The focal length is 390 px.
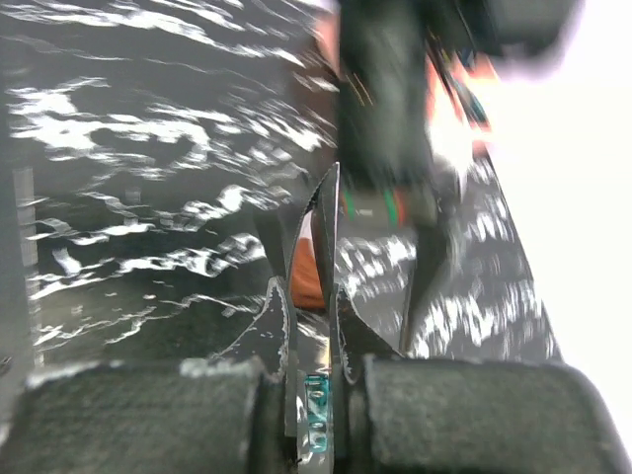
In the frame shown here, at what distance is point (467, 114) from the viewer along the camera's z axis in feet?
2.000

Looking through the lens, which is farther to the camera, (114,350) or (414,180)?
(114,350)

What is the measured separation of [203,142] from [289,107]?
135 mm

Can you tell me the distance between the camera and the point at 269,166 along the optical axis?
1.462ft

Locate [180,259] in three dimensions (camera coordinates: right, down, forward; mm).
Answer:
(-130, 17, 358)

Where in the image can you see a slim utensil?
(318,410)

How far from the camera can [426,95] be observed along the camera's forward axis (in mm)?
203

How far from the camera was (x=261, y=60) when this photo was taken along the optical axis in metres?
0.490

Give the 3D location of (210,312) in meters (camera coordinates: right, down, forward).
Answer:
(-0.101, 0.066, 0.358)

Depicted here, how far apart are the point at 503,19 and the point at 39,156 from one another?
0.354 meters

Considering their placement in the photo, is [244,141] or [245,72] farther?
[245,72]

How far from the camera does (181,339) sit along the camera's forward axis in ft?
1.105

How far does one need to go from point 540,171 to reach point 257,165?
19.68 inches

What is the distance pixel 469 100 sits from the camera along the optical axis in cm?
62.0

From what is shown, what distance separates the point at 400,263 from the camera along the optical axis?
50.8 centimetres

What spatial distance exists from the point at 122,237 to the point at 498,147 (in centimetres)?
65.2

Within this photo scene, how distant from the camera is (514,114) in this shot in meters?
0.683

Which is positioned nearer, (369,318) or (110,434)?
(110,434)
